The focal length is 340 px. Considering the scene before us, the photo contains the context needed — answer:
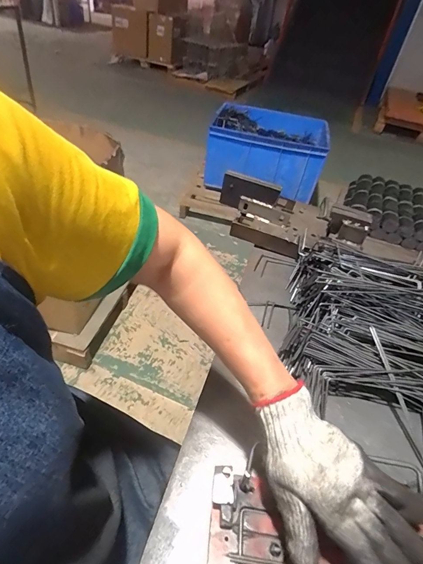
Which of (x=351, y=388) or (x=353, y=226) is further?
(x=353, y=226)

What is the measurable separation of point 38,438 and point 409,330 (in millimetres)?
517

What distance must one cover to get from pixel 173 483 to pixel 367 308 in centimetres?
37.7

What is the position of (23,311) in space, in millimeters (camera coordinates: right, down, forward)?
(-124, 20, 218)

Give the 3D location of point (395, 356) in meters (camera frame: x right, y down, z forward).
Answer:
(0.263, 0.107, 0.500)

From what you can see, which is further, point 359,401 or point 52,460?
point 359,401

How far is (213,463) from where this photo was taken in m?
0.394

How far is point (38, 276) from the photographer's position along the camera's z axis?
237 millimetres

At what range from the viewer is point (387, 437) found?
44.8 cm

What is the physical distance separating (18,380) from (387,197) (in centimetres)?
244.5

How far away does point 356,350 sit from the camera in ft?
1.627

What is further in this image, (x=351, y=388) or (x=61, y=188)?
(x=351, y=388)

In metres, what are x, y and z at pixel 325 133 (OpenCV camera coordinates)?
(0.751, -0.981, 2.321)

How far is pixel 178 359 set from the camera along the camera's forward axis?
1344 millimetres

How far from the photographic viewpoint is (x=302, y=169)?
210.5 centimetres

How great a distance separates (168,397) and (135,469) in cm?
77.9

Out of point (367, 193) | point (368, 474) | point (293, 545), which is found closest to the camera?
point (293, 545)

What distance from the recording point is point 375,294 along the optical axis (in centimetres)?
54.3

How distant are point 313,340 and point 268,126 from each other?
2.246 metres

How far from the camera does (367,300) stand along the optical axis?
54.3 centimetres

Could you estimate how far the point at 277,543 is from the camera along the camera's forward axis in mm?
329

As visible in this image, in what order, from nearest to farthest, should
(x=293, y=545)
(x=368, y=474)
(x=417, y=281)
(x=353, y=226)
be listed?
(x=293, y=545)
(x=368, y=474)
(x=417, y=281)
(x=353, y=226)

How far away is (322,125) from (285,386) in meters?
2.374
